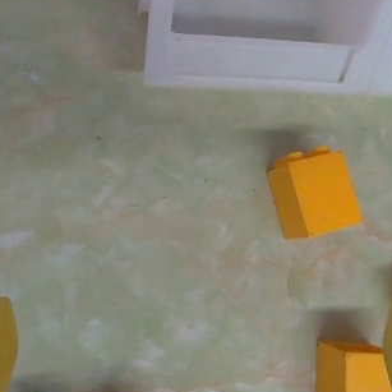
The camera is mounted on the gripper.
- Judging by the image, how wide do you think the orange lego near (316, 193) is?
- I'd estimate 42 millimetres.
